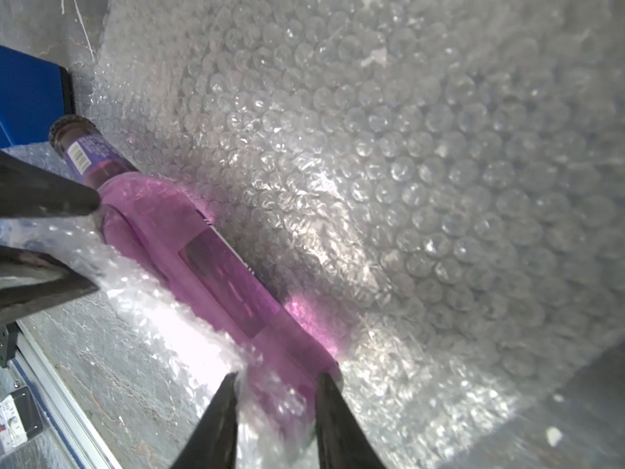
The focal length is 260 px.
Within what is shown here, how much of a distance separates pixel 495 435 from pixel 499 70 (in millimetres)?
134

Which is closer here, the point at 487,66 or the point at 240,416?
the point at 240,416

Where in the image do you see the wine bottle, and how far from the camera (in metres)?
[203, 259], 0.126 metres

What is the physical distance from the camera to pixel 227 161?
0.15 m

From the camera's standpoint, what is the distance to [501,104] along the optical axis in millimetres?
105

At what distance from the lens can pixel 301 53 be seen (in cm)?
12.7

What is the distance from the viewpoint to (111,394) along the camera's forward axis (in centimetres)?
22.5

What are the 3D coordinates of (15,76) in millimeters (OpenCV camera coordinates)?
(-209, -104, 161)

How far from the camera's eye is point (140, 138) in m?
0.17

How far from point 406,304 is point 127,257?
0.425 feet

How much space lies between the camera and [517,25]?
3.97 inches

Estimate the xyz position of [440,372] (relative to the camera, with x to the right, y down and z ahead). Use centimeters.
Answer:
(5.5, 5.7, 12.3)

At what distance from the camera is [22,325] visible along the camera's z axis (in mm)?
282

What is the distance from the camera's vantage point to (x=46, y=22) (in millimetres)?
196

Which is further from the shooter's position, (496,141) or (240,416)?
(496,141)

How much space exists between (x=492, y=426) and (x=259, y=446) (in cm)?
9.8

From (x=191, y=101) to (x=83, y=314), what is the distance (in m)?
0.22

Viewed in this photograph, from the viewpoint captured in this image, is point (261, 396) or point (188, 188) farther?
point (188, 188)

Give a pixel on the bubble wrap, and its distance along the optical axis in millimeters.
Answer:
[406,162], 117 millimeters
